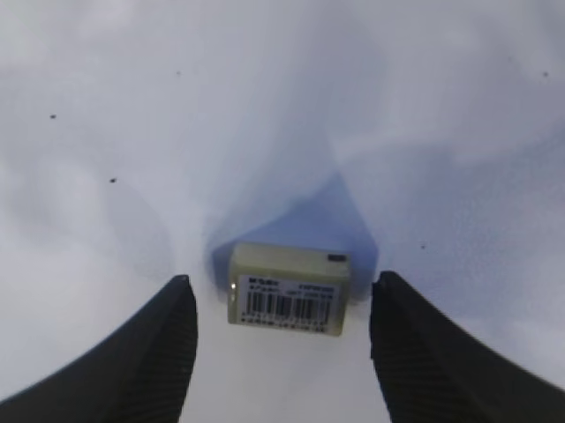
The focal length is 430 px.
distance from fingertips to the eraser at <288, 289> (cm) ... 0.5
